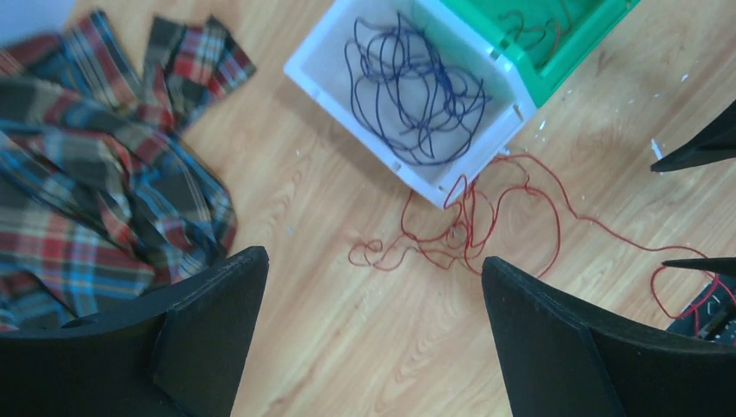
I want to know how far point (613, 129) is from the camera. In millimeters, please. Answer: Depth: 344 mm.
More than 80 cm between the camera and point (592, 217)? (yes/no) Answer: no
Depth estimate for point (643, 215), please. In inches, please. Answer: Its depth is about 13.7 in.
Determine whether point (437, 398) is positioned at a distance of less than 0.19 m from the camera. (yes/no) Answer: no
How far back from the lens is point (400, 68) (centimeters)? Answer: Somewhere near 35.8 cm.
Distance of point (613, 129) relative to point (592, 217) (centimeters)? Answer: About 8.4 cm.
